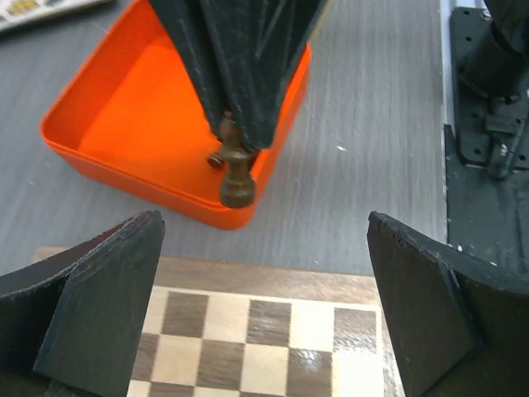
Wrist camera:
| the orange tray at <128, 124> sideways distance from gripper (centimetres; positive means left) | 13.9 |
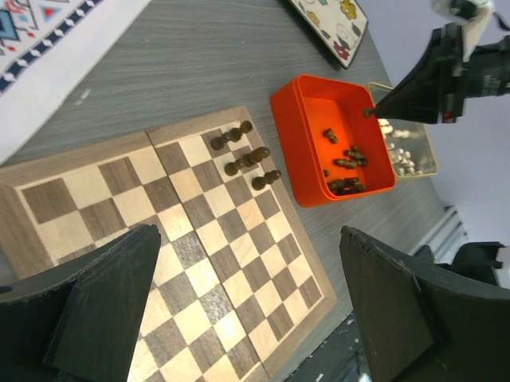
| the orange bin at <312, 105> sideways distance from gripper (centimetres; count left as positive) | -10.2 |
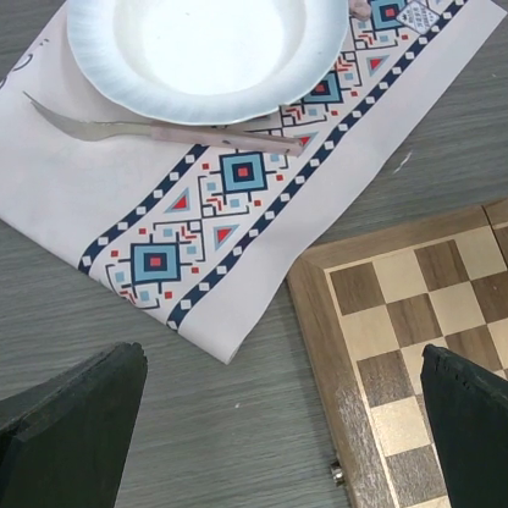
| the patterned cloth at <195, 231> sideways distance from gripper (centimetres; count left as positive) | 6.5 |
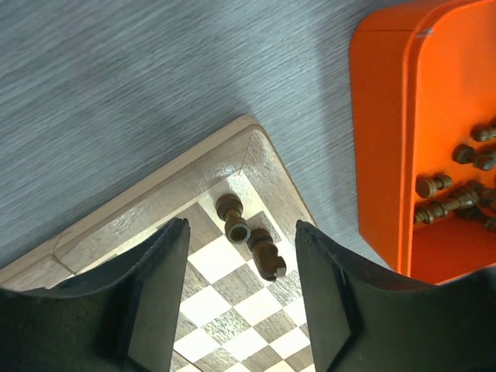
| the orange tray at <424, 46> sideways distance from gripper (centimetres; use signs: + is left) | -8.3 |
